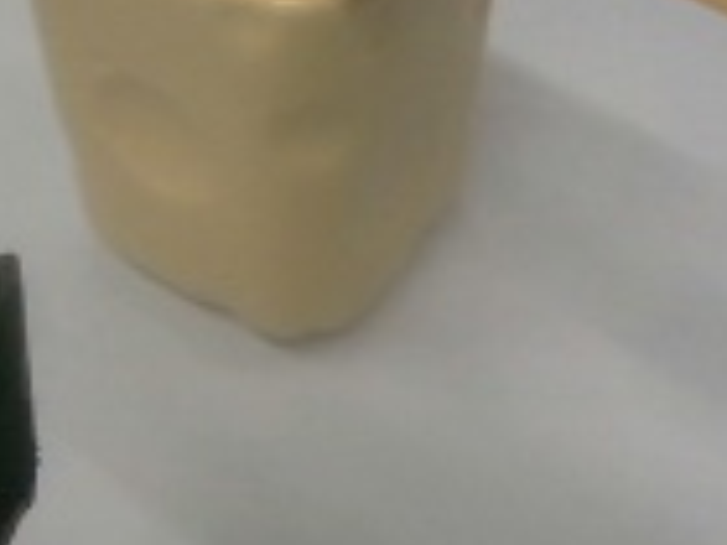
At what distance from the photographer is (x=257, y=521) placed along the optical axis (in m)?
0.254

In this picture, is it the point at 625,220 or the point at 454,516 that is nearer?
the point at 454,516

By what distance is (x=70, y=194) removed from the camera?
0.312m

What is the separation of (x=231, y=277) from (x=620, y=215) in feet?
0.380

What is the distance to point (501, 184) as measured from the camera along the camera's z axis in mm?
321

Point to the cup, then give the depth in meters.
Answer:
[257,70], 0.206 meters

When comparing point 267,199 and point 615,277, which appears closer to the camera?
point 267,199

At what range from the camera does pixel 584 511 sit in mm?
258

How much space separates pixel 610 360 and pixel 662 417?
0.020 metres

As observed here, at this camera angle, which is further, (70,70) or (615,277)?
(615,277)

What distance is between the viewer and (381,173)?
0.805ft

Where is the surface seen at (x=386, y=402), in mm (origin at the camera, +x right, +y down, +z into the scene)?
(6, 32, 275)

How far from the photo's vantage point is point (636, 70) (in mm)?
353

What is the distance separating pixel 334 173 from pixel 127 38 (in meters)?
0.049

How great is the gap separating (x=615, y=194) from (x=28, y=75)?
6.99 inches

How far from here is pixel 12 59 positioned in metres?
0.345

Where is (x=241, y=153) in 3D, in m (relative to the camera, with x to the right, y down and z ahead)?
(-0.024, -0.024, 0.225)

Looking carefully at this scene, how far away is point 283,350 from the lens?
0.283m
